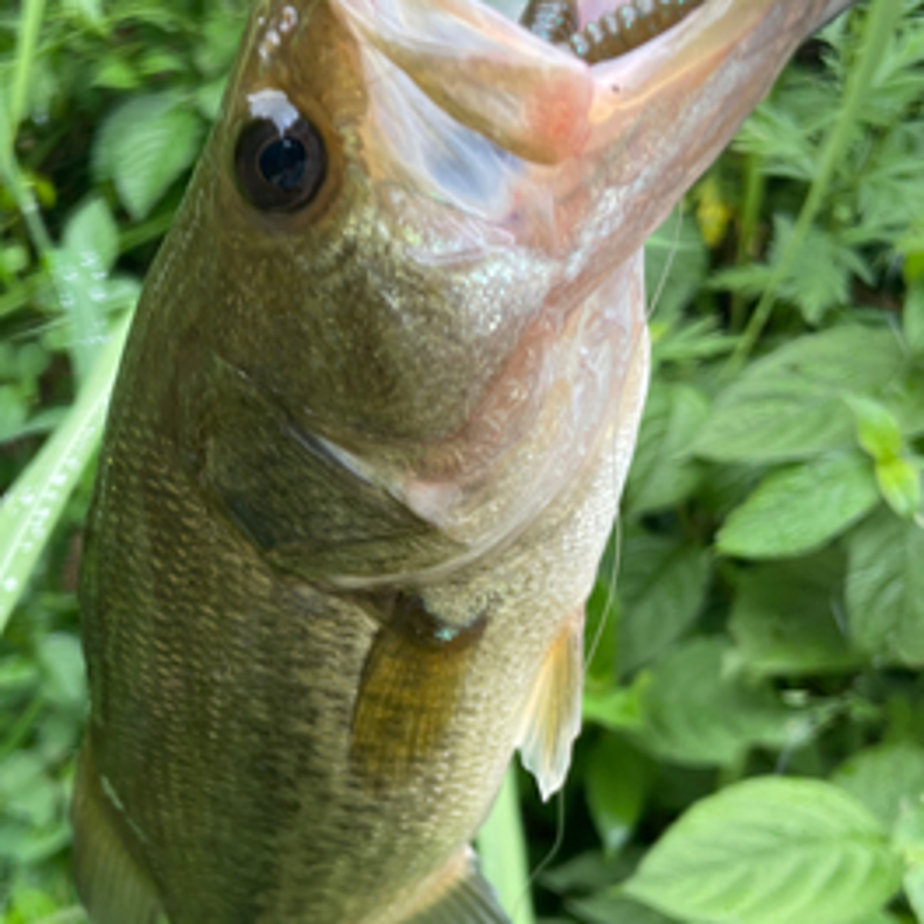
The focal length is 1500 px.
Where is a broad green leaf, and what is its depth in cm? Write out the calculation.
Location: (771, 859)
Edge pixels: (638, 869), (894, 852)
Apparent span = √((894 - 638)² + (869 - 852)²) = 257 px
Real span ≈ 7.3 cm
Depth = focal length · real span / apparent span = 1500 · 7.3 / 257 = 42.6 cm
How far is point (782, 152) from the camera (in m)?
0.454
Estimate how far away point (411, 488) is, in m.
0.281
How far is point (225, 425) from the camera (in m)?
0.290
